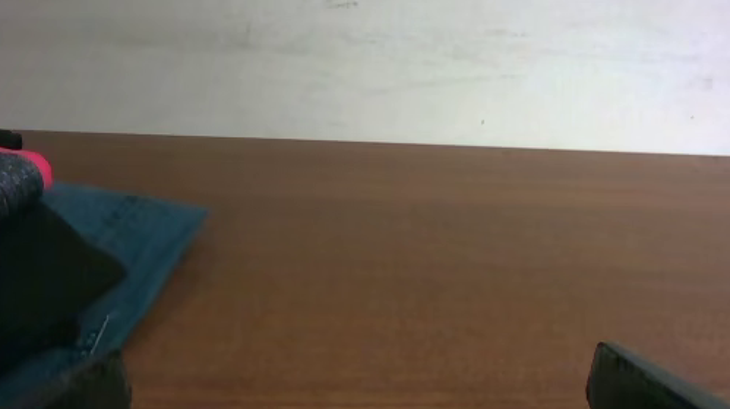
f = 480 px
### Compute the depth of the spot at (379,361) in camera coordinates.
around 31.2 cm

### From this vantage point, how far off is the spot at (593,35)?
around 55.2 cm

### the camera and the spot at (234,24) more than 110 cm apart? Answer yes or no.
no

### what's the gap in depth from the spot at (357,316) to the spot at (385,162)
around 22.3 cm

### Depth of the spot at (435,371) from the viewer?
around 30.7 cm

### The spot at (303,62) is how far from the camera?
around 57.6 cm

